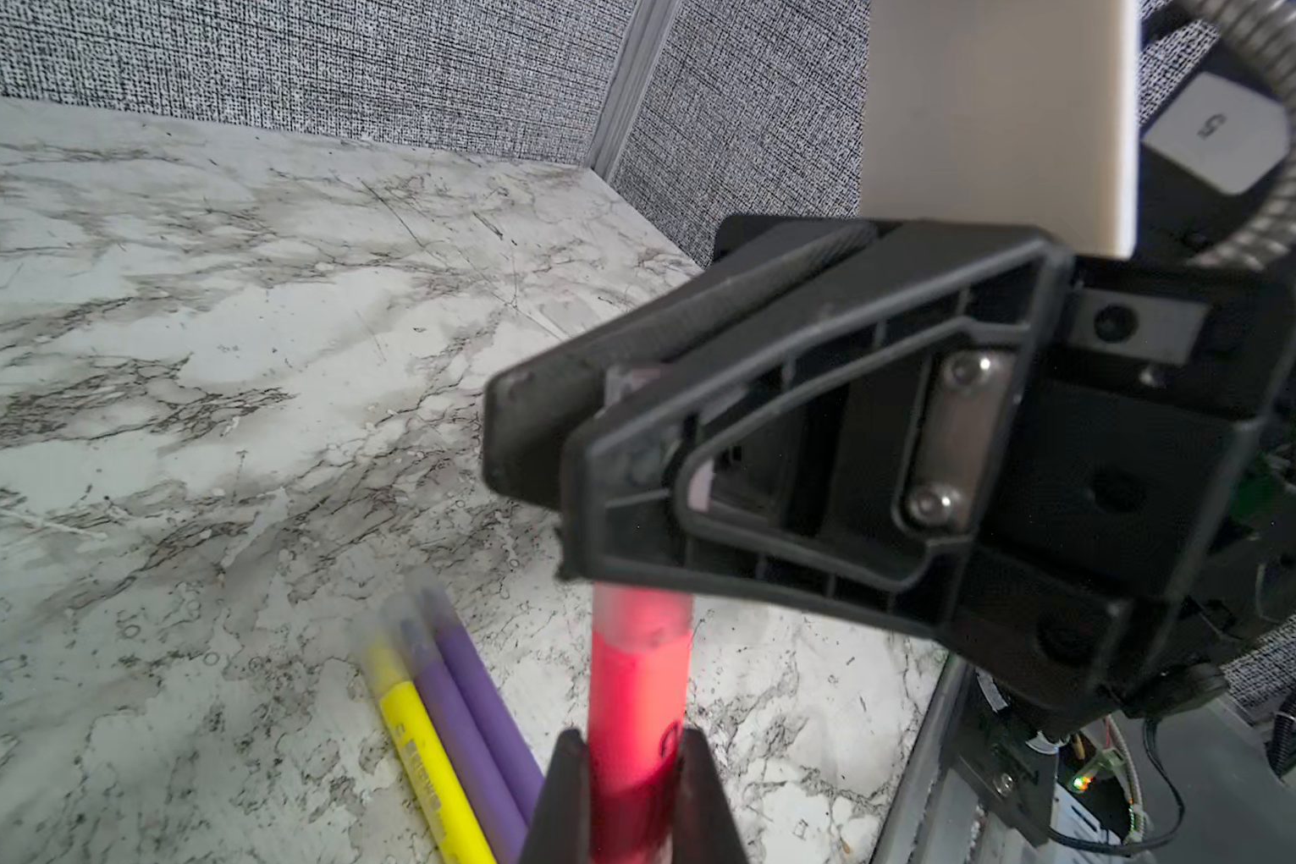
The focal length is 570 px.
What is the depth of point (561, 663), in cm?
29.1
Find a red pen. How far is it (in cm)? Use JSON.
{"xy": [640, 674], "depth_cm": 8.2}
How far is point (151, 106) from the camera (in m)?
0.488
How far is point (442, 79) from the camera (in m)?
0.655
